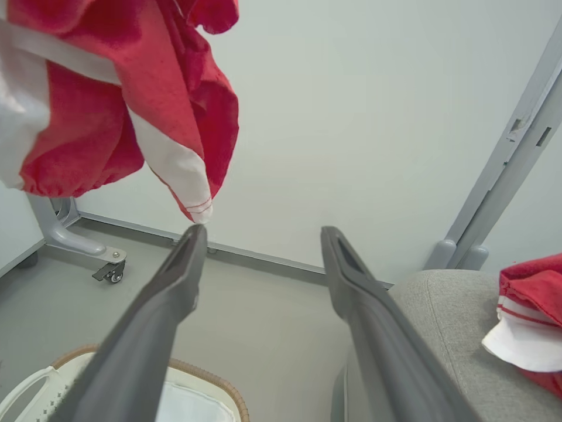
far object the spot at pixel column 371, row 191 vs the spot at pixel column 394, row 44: spot at pixel column 371, row 191
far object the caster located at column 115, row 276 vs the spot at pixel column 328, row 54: caster located at column 115, row 276
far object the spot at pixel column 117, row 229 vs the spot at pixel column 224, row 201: spot at pixel column 117, row 229
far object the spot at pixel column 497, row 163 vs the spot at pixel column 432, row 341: spot at pixel column 497, row 163
